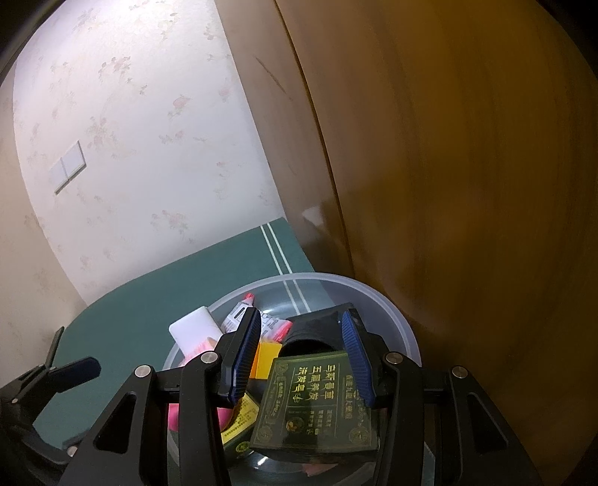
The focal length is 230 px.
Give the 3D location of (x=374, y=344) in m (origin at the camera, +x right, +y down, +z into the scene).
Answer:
(0.030, 0.037, 0.084)

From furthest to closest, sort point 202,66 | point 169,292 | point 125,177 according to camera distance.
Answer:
point 125,177 → point 202,66 → point 169,292

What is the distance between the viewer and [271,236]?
0.349 m

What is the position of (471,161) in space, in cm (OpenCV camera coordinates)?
(6.5, -3.4, 6.4)

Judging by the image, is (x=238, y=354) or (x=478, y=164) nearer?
(x=478, y=164)

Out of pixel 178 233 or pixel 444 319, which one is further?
pixel 178 233

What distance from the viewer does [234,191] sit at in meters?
0.596

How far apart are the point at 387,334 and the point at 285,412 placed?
0.376 ft

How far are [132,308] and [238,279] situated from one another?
213mm

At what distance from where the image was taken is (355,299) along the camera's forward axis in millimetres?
218

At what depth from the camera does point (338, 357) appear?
12.0 cm

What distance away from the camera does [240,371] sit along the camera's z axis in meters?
0.083

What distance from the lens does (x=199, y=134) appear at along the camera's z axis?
1.636 ft

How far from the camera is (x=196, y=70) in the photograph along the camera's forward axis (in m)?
0.411

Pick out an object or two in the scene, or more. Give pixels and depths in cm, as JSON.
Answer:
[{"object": "dark green box", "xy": [318, 396], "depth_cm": 10.5}]

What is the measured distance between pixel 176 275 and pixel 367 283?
0.961ft

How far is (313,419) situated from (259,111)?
49.0 centimetres

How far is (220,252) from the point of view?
0.354 m
